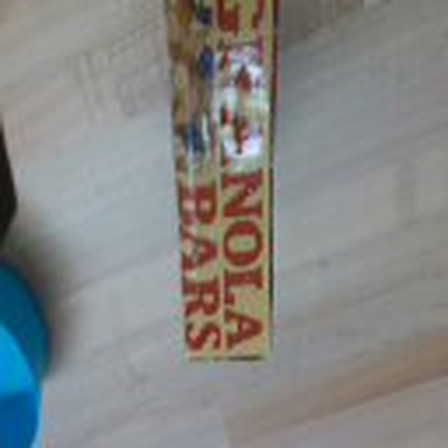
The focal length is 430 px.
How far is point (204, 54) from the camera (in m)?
0.127
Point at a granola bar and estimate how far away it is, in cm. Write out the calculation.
Location: (222, 194)
Edge pixels: (176, 180), (271, 180)
Size in the image = 271 - 176 = 95 px
True size ≈ 3.0 cm
Distance = focal length · true size / size in the image = 430 · 3.0 / 95 = 13.6 cm
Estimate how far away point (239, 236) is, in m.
0.143
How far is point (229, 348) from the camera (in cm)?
15.3
